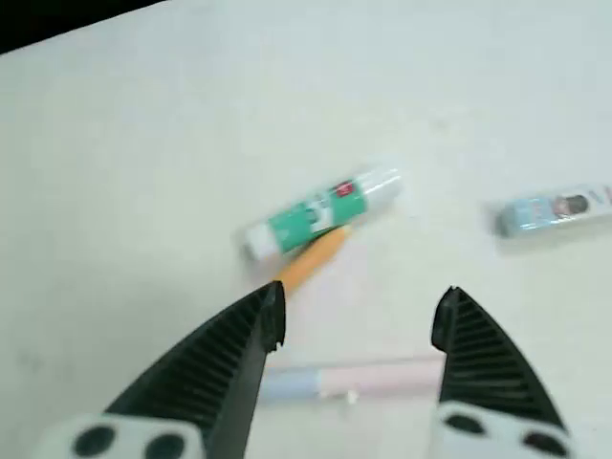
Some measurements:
As far as I can tell, the glue stick at (320,215) is 0.227 metres from the camera.
Measured from the camera, the orange pencil at (311,259) is 0.229 metres away.
The pastel pen at (354,380) appears at a camera distance of 0.215 metres.
Given pixel (99,31) and pixel (66,390), the farther one from the lens is pixel (99,31).
Comparing pixel (182,85) and pixel (488,229), the more distant object is pixel (182,85).
The actual distance between the glue stick at (320,215) and the pastel pen at (354,380) is close to 0.085 metres.
Between pixel (66,390) and the orange pencil at (311,259), the distance is 0.141 metres.
